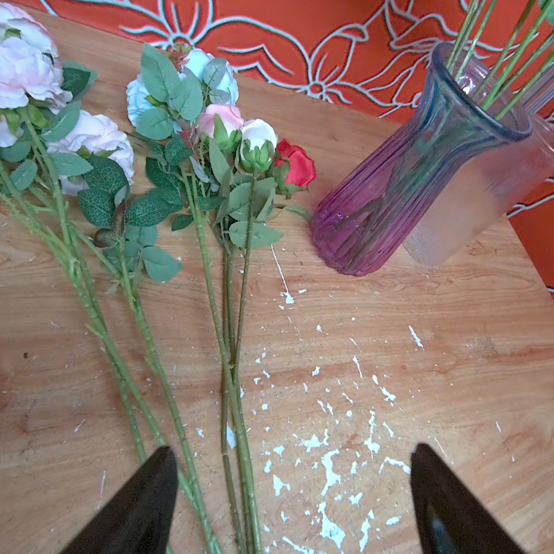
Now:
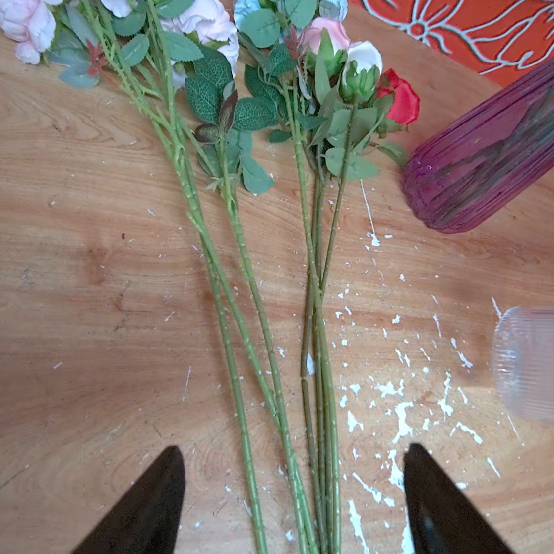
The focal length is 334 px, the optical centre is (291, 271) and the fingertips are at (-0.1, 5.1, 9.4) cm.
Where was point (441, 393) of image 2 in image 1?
[366, 433]
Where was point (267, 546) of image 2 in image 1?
out of view
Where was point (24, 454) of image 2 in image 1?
out of view
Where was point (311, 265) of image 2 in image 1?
[220, 341]
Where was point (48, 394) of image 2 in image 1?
out of view
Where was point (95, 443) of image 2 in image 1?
out of view
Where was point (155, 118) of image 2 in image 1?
[47, 238]
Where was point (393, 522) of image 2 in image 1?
out of view
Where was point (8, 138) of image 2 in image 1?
out of view
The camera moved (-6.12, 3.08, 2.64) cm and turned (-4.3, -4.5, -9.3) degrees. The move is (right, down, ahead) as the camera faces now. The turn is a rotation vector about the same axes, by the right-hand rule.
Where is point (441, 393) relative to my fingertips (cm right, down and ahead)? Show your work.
In image 1: (366, 433)
Lens distortion: small
Corrected for the turn = (366, 433) rotated by (4.3, 4.5, 9.3) degrees = (366, 417)
Disparity in x = 366 - 441 = -75 px
Pixels from centre = 366 - 291 = 75 px
Depth = (focal length · move right - pixels from centre · move ahead) / disparity = (334 · (-6.12) - 75 · 2.64) / (-75) = (-2044.08 - 198) / (-75) = -2242.08 / (-75) = 29.9 cm
Right of the camera ≈ 13.4 cm
Down from the camera ≈ 10.2 cm
From the fingertips = (right, down, depth) - fingertips = (13.4, 10.2, 29.9) - (-0.1, 5.1, 9.4) = (13.5, 5.1, 20.5) cm
Between the fingers? no
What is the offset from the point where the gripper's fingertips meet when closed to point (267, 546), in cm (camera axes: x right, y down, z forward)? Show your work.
In image 1: out of view, so can't triangulate
Depth by eye ≈ 20.8 cm
Right of the camera ≈ -1.5 cm
Down from the camera ≈ 16.0 cm
From the fingertips = (right, down, depth) - fingertips = (-1.5, 16.0, 20.8) - (-0.1, 5.1, 9.4) = (-1.4, 10.9, 11.4) cm
Between the fingers? no
